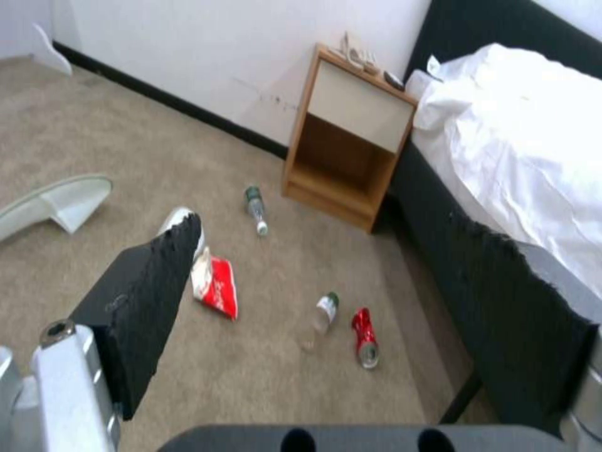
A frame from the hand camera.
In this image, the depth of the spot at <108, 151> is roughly 1.01 m.
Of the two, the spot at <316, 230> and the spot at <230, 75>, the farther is the spot at <230, 75>.
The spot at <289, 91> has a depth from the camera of 1.40 m.
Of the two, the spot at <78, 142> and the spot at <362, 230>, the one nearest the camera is the spot at <78, 142>.
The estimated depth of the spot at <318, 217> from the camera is 1.22 m.
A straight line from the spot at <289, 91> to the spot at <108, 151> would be 0.76 m long.
